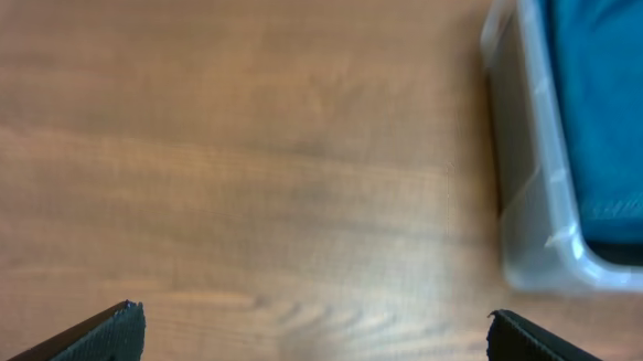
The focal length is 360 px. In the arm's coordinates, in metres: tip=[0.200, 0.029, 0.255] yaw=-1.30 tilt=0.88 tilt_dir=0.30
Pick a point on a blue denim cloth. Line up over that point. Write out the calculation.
Blue denim cloth: pixel (606, 30)
Going straight down, the gripper lands at: (319, 347)
Gap right in the image ≈ 0.262 m
Gap up in the image ≈ 0.269 m
Image right, in the arm's axes = (cos(yaw), sin(yaw)) = (cos(-1.30), sin(-1.30)) = (0.267, -0.964)
Image up, in the arm's axes = (-sin(yaw), cos(yaw)) = (0.964, 0.267)
Move = gap right * image right + gap up * image up = 0.262 * (0.267, -0.964) + 0.269 * (0.964, 0.267) = (0.329, -0.181) m
Target = tip + move = (0.200, 0.029) + (0.329, -0.181) = (0.529, -0.152) m
Distance to move = sqrt(0.329^2 + (-0.181)^2) = 0.376 m
Lined up already (within 0.02 m)? 0.376 >= 0.02, so no
